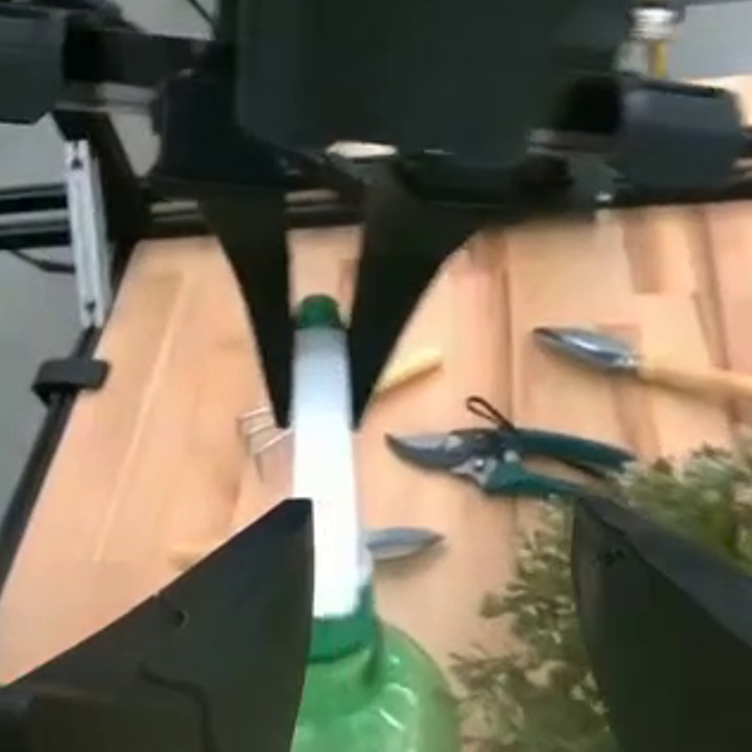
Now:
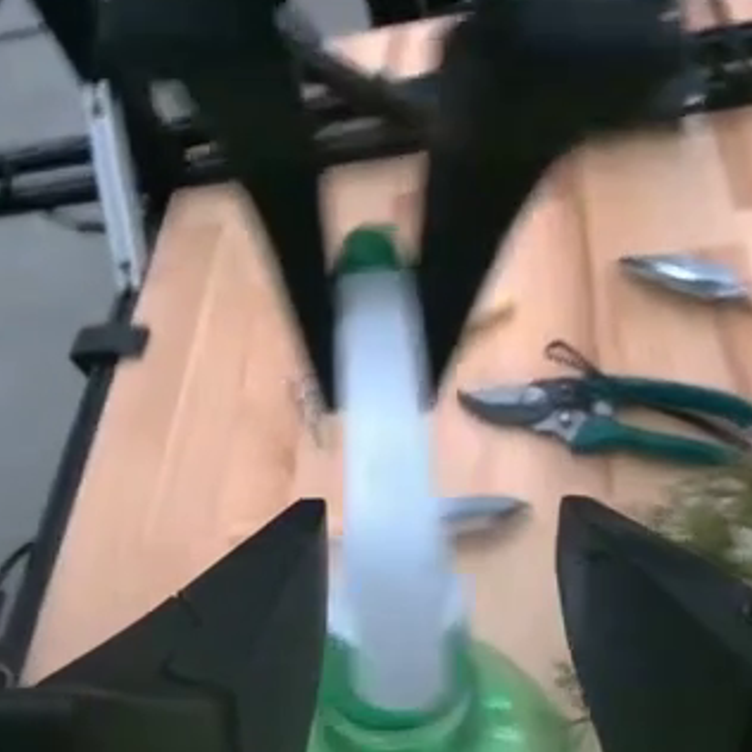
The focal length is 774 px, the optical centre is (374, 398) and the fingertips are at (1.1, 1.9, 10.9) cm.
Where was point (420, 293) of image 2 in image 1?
[348, 352]
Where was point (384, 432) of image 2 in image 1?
[325, 464]
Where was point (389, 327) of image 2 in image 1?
[331, 376]
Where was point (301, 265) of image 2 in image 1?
[267, 320]
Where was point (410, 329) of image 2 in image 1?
[345, 380]
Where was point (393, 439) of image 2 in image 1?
[332, 469]
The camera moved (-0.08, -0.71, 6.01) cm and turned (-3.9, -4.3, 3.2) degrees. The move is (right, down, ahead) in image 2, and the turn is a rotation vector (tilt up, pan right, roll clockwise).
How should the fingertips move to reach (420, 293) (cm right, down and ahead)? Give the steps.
In image 1: (348, 352)
Lens distortion: small, but the parallax is too slight for a reliable depth
Estimated depth ≈ 14.4 cm
Right of the camera = (x − centre x) × depth / focal length = (420 − 374) × 14.4 / 774 = 0.9 cm
Down from the camera = (y − centre y) × depth / focal length = (293 − 398) × 14.4 / 774 = -2.0 cm
Offset = (right, down, depth) − fingertips = (0.9, -2.0, 14.4) − (1.1, 1.9, 10.9) = (-0.2, -3.9, 3.5) cm
Would the fingertips close on that exact spot? no
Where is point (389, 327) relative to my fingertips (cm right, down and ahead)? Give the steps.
In image 1: (331, 376)
Lens distortion: small
Corrected for the turn = (331, 376) rotated by (3.9, 4.3, -3.2) degrees = (386, 324)
Shift in x = 386 − 389 = -3 px, too small to triangulate
Estimated depth ≈ 14.0 cm
Right of the camera = (x − centre x) × depth / focal length = (389 − 374) × 14.0 / 774 = 0.3 cm
Down from the camera = (y − centre y) × depth / focal length = (327 − 398) × 14.0 / 774 = -1.3 cm
Offset = (right, down, depth) − fingertips = (0.3, -1.3, 14.0) − (1.1, 1.9, 10.9) = (-0.8, -3.2, 3.1) cm
Would the fingertips close on that exact spot? no
